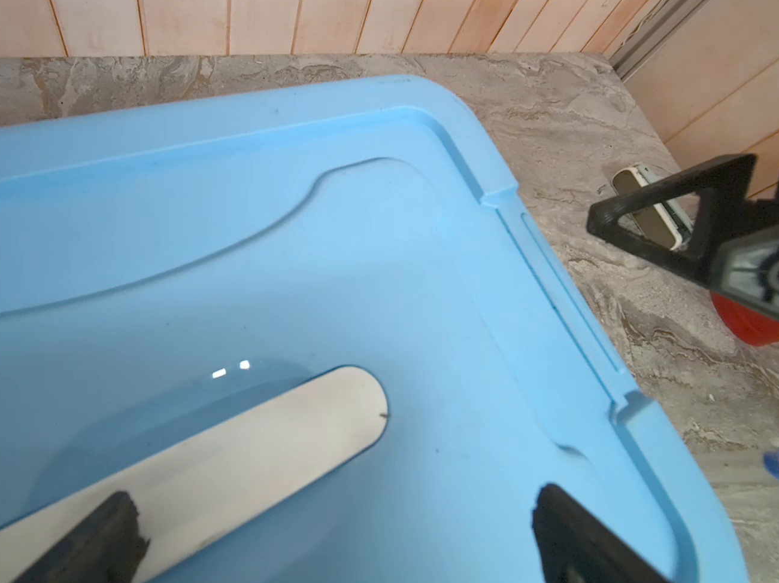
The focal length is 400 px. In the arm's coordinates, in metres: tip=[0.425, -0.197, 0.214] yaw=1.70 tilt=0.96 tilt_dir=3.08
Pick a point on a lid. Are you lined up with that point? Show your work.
Lid: pixel (207, 222)
Where the gripper would land, going straight down: (310, 511)
Gap right in the image ~ -0.039 m
Gap up in the image ~ 0.083 m
Image right, in the arm's axes = (cos(yaw), sin(yaw)) = (cos(1.70), sin(1.70)) = (-0.129, 0.992)
Image up, in the arm's axes = (-sin(yaw), cos(yaw)) = (-0.992, -0.129)
Move = gap right * image right + gap up * image up = -0.039 * (-0.129, 0.992) + 0.083 * (-0.992, -0.129) = (-0.077, -0.049) m
Target = tip + move = (0.425, -0.197) + (-0.077, -0.049) = (0.348, -0.246) m
Distance to move = sqrt((-0.077)**2 + (-0.049)**2) = 0.091 m
Lined up (within 0.02 m)? 0.091 >= 0.02, so no
